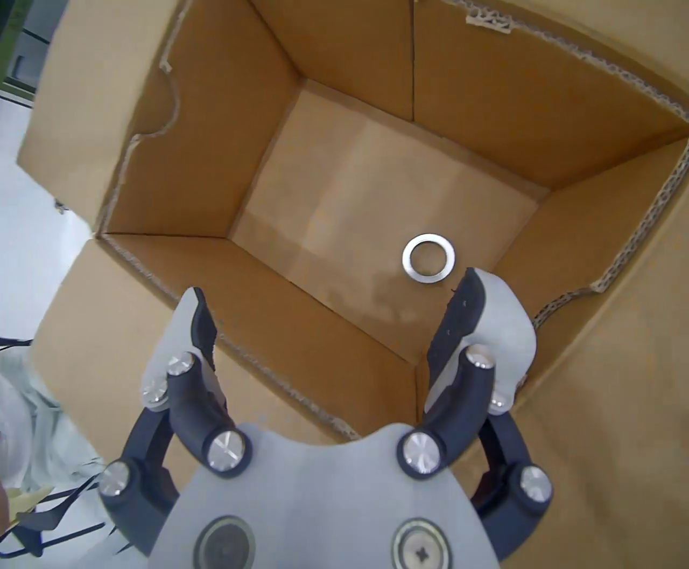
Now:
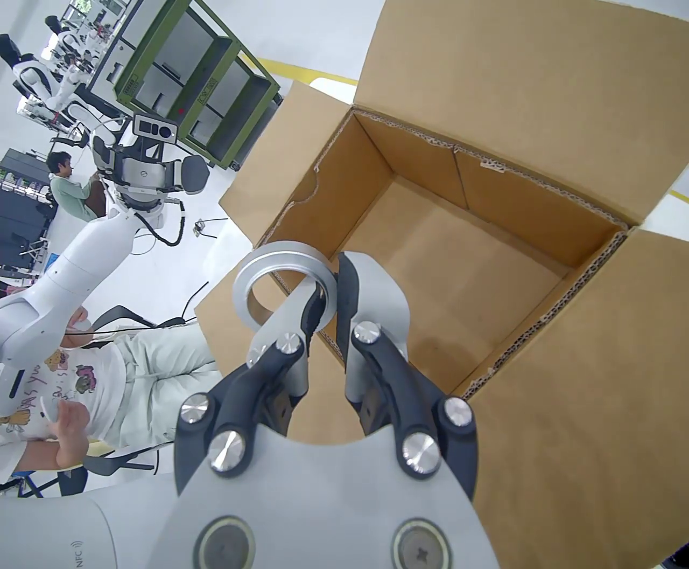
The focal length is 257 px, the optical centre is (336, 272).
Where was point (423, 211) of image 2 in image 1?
[353, 131]
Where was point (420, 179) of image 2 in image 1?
[343, 80]
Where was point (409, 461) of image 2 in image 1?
on the gripper
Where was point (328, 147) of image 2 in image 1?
[178, 25]
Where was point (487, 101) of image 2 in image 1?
out of view
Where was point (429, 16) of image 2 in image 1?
out of view
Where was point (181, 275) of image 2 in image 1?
[59, 266]
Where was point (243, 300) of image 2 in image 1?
moved
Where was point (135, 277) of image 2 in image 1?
[3, 282]
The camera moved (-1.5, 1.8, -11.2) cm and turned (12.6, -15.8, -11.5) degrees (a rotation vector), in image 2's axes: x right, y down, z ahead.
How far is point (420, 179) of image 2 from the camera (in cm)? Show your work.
In image 1: (343, 80)
Lens distortion: too large to triangulate
Depth ~ 37.7 cm
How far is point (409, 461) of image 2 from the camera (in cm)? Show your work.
In image 1: it moves with the camera, so can't triangulate
Depth ~ 5.4 cm
